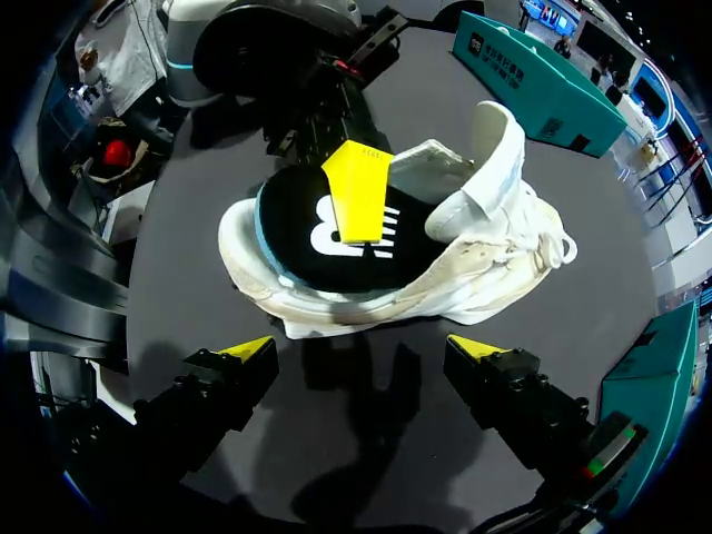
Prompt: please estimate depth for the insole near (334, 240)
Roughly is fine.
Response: 10 cm

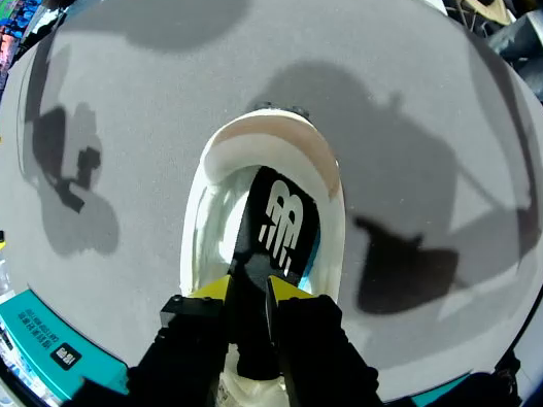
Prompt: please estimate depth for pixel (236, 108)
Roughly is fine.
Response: 17 cm

